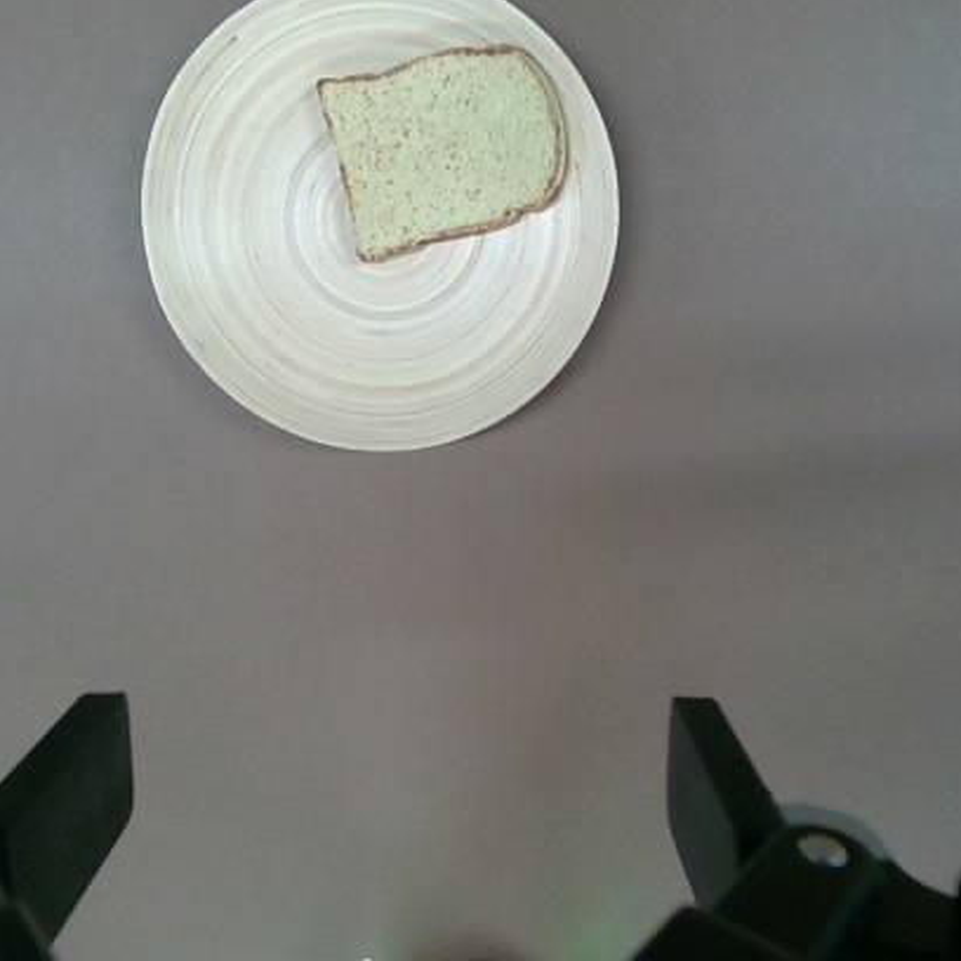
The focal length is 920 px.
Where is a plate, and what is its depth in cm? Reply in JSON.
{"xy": [411, 349], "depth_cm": 61.1}
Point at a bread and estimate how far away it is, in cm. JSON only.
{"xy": [446, 137], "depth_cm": 56.9}
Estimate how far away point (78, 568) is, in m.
0.650
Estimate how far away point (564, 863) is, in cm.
67.1
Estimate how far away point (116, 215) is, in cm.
61.7
